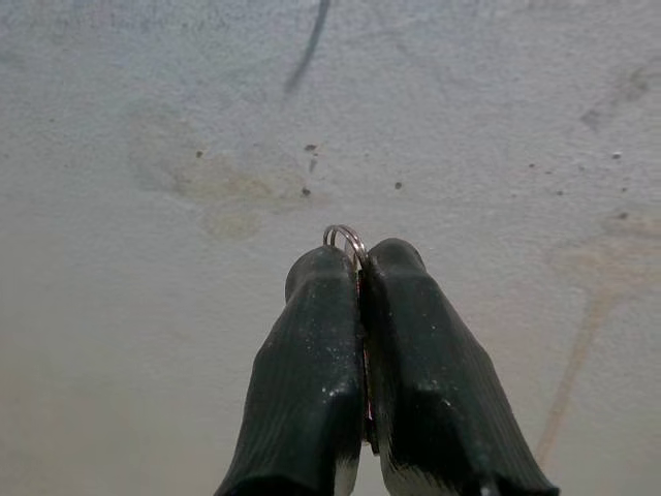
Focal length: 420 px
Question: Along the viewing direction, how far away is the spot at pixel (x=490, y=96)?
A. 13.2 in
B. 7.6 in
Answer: B. 7.6 in

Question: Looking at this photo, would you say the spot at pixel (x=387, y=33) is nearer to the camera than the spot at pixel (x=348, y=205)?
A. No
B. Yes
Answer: B. Yes

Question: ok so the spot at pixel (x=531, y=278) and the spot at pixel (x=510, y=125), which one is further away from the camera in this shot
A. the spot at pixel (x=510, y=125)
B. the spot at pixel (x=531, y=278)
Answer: B. the spot at pixel (x=531, y=278)

